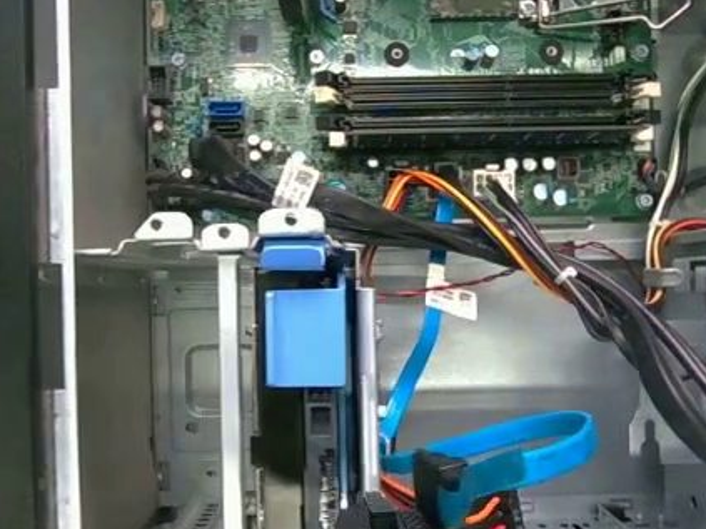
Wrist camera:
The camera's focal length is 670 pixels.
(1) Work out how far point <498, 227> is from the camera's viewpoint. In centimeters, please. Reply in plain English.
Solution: Approximately 27 centimetres.
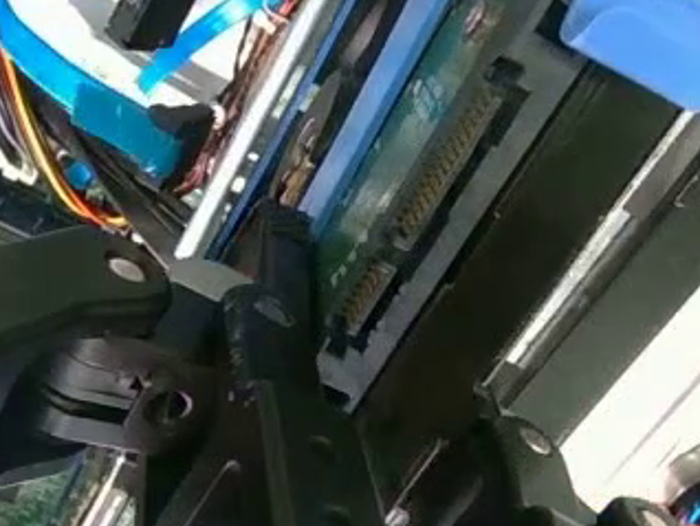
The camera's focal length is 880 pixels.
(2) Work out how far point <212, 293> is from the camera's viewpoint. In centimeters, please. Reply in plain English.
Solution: Approximately 12 centimetres.
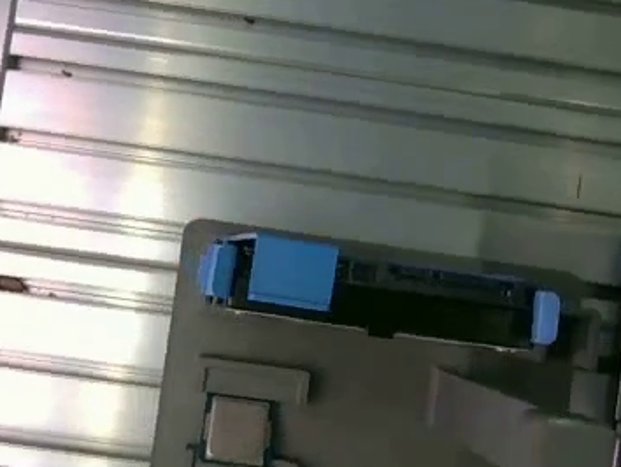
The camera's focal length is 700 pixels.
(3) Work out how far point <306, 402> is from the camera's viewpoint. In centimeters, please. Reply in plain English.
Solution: Approximately 37 centimetres.
